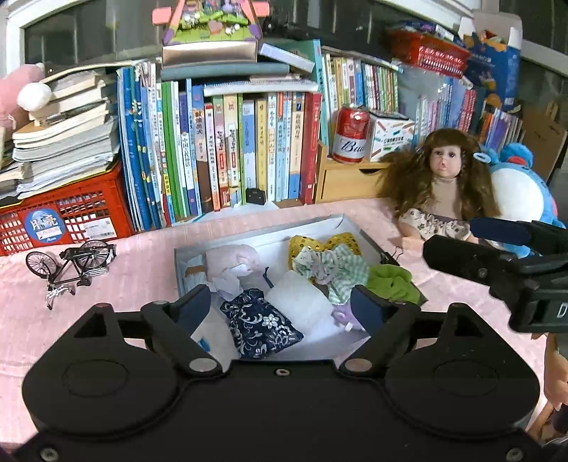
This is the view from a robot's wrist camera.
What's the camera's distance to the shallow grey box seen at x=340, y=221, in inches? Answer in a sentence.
The z-distance from the camera to the shallow grey box seen at x=340, y=221 is 18.7 in.
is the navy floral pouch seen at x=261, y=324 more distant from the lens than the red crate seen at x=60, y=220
No
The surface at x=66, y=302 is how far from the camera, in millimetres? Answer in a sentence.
The range from the camera to the surface at x=66, y=302 is 297 mm.
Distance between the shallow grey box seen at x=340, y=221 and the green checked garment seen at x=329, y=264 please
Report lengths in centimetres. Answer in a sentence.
The direct distance between the shallow grey box seen at x=340, y=221 and the green checked garment seen at x=329, y=264 works out to 17.6 cm.
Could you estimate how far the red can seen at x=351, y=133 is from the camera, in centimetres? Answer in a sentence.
In camera coordinates, the red can seen at x=351, y=133 has a depth of 47.6 cm.
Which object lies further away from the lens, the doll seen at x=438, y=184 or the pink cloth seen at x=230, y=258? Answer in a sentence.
For the doll seen at x=438, y=184 versus the pink cloth seen at x=230, y=258, the deeper object is the doll.
